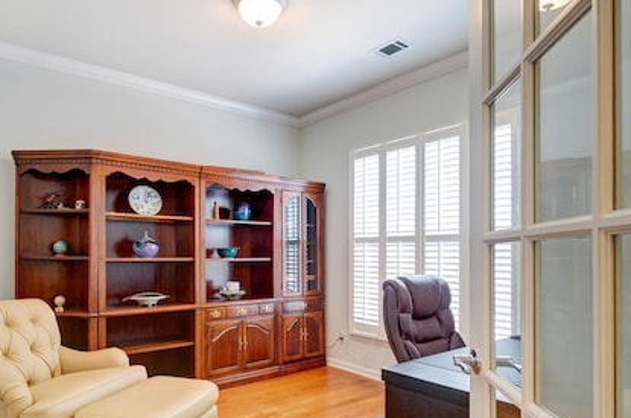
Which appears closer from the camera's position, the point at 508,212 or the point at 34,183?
the point at 508,212

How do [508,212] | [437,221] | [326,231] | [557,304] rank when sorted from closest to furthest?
[557,304]
[508,212]
[437,221]
[326,231]

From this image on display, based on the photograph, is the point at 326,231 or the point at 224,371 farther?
the point at 326,231

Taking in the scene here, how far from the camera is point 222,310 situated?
3.82 meters

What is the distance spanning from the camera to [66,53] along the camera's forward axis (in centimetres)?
340

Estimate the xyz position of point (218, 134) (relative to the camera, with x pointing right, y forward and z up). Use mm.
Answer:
(-1041, 4510, 769)

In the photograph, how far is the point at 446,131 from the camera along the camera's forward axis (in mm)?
3723

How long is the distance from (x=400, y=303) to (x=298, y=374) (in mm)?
2138

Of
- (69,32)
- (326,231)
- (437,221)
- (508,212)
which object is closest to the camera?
(508,212)

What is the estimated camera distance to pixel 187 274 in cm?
382

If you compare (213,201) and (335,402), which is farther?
(213,201)

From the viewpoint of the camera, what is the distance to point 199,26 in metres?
3.06

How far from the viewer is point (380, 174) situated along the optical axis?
424 cm

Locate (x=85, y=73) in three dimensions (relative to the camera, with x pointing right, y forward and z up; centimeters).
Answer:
(-197, 363, 114)

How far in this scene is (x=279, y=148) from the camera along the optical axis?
503 centimetres

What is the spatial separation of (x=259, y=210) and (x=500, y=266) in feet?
12.0

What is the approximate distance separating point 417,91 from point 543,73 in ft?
10.4

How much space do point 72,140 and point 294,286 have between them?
2460 mm

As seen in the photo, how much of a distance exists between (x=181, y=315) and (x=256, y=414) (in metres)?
1.23

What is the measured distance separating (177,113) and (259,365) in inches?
103

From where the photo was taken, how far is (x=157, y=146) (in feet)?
13.3

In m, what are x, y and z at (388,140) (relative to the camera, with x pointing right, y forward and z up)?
(0.69, 4.20, 0.64)

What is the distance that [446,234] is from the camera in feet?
11.9
